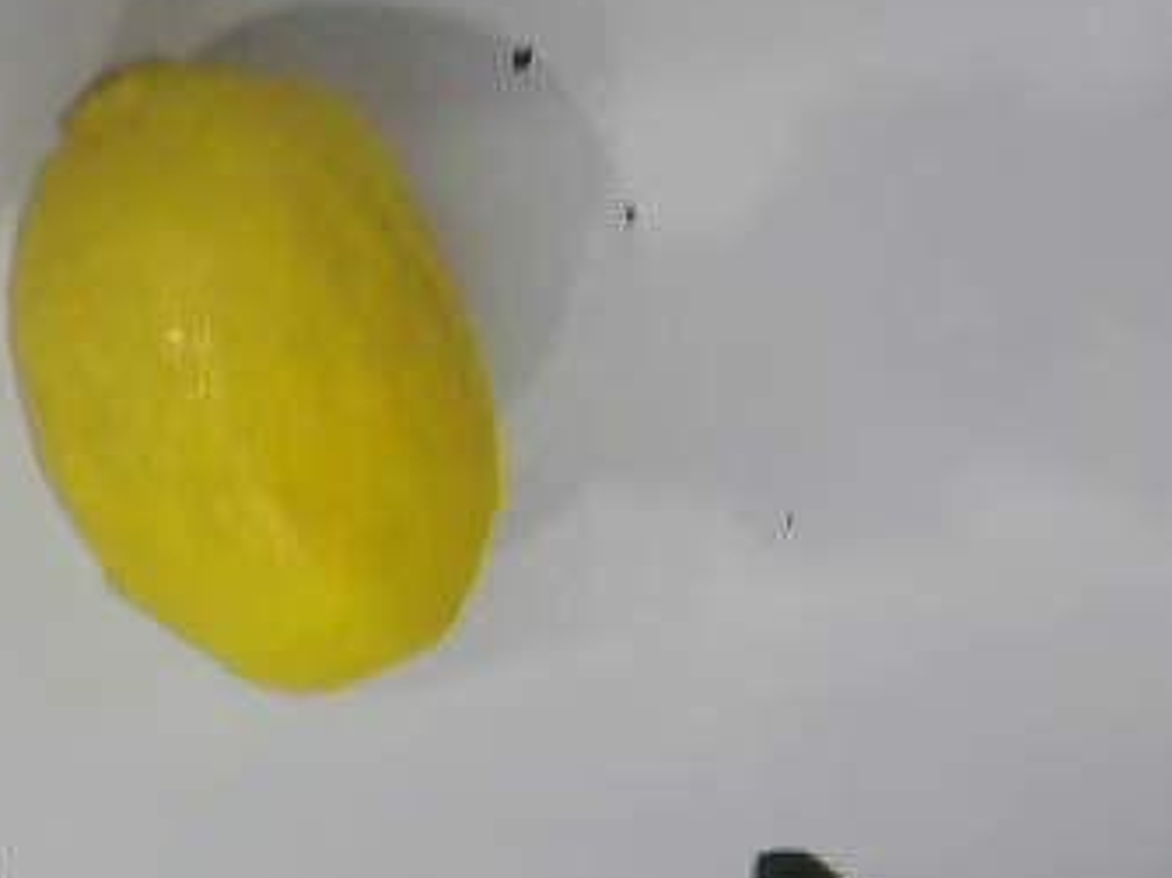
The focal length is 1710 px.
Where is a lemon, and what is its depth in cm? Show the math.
Position in the image: (253, 383)
Edge pixels: (116, 70), (372, 668)
Size in the image = sqrt((372 - 116)**2 + (668 - 70)**2) = 650 px
True size ~ 6.7 cm
Depth = focal length * true size / size in the image = 1710 * 6.7 / 650 = 17.6 cm
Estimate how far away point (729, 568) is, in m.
0.24
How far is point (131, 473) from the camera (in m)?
0.18
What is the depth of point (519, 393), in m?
0.22
